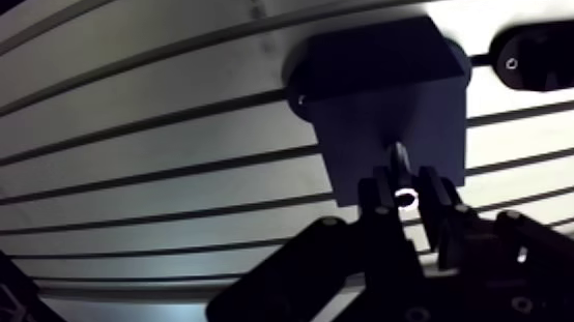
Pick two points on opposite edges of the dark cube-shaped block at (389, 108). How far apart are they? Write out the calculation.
True size ≈ 7.5 cm
Edge pixels: (310, 123), (465, 95)
Size in the image = √((465 - 310)² + (123 - 95)²) = 158 px
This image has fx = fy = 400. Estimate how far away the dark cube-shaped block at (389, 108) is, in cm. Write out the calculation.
Distance from the camera = focal length · true size / size in the image = 400 · 7.5 / 158 = 19.0 cm
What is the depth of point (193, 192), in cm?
31.6
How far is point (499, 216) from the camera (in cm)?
13.3
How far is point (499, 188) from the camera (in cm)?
32.0
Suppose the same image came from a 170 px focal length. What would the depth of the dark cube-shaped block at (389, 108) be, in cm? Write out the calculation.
Distance from the camera = focal length · true size / size in the image = 170 · 7.5 / 158 = 8.1 cm
